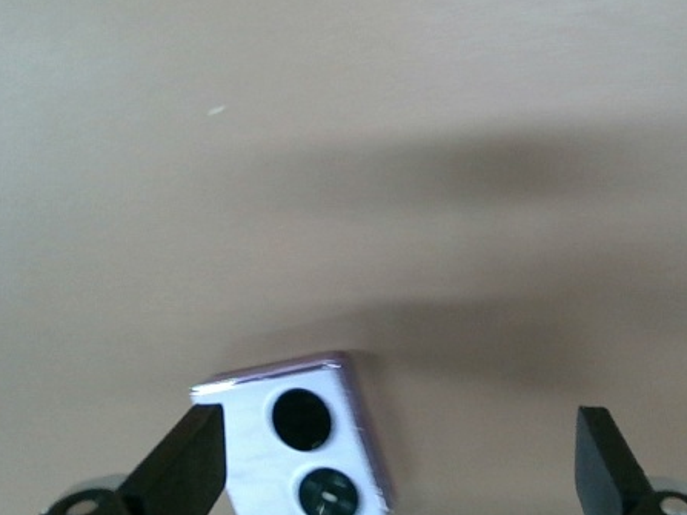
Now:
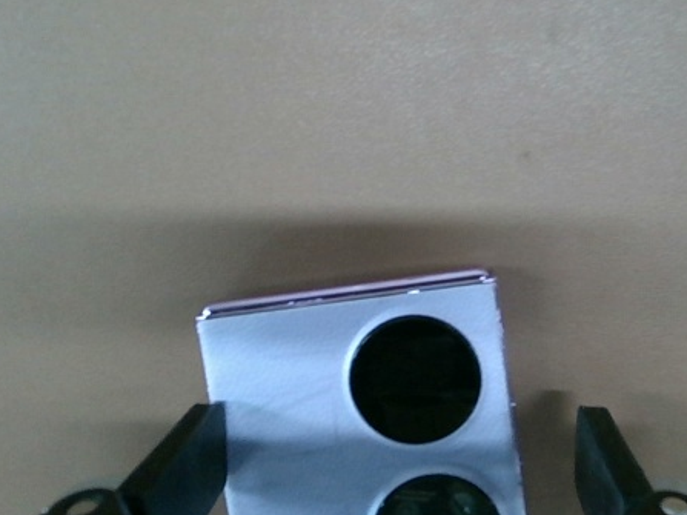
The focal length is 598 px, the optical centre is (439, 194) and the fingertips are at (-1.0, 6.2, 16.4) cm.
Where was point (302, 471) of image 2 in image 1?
[255, 466]
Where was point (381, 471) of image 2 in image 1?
[292, 465]
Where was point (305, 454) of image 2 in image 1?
[254, 458]
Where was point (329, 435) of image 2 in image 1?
[265, 449]
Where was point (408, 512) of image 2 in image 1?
[311, 485]
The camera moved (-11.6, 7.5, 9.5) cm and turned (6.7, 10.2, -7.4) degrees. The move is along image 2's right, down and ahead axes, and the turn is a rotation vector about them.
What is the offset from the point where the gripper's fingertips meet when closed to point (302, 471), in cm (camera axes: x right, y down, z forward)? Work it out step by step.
In image 1: (255, 466)
Lens distortion: small
Corrected for the turn = (255, 466) rotated by (-6.7, -10.2, 7.4) degrees = (69, 545)
Parallax in x = 69 - 302 = -233 px
Pixels from centre = 69 - 439 = -370 px
Depth = (focal length × move right - pixels from centre × move ahead) / parallax = (598 × (-11.6) - (-370) × 9.5) / (-233) = (-6936.8 - (-3515)) / (-233) = -3421.8 / (-233) = 14.7 cm
Right of the camera = (x - centre x) × depth / focal length = (302 - 439) × 14.7 / 598 = -3.4 cm
Down from the camera = (y - centre y) × depth / focal length = (471 - 194) × 14.7 / 598 = 6.8 cm
Offset = (right, down, depth) - fingertips = (-3.4, 6.8, 14.7) - (-1.0, 6.2, 16.4) = (-2.4, 0.6, -1.7) cm
Would closing now pinch that exact spot? maybe
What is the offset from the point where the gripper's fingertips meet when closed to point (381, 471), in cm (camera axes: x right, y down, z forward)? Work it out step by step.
In image 1: (292, 465)
Lens distortion: small
Corrected for the turn = (292, 465) rotated by (-6.7, -10.2, 7.4) degrees = (114, 546)
Parallax in x = 114 - 381 = -267 px
Pixels from centre = 114 - 439 = -325 px
Depth = (focal length × move right - pixels from centre × move ahead) / parallax = (598 × (-11.6) - (-325) × 9.5) / (-267) = (-6936.8 - (-3087.5)) / (-267) = -3849.3 / (-267) = 14.4 cm
Right of the camera = (x - centre x) × depth / focal length = (381 - 439) × 14.4 / 598 = -1.4 cm
Down from the camera = (y - centre y) × depth / focal length = (471 - 194) × 14.4 / 598 = 6.7 cm
Offset = (right, down, depth) - fingertips = (-1.4, 6.7, 14.4) - (-1.0, 6.2, 16.4) = (-0.4, 0.5, -2.0) cm
Would closing now pinch that exact spot? yes
